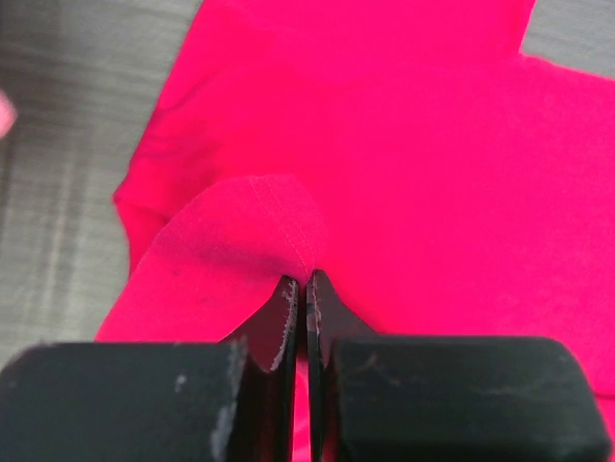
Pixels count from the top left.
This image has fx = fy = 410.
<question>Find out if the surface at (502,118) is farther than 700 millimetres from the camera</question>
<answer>Nope</answer>
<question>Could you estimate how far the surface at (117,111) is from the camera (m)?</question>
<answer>About 0.25 metres</answer>
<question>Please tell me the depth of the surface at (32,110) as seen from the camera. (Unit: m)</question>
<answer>About 0.24 metres</answer>
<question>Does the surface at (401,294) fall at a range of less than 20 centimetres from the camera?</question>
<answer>Nope</answer>
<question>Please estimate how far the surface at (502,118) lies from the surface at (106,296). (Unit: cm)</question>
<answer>About 29 centimetres</answer>
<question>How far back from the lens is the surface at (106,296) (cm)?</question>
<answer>About 25 centimetres</answer>
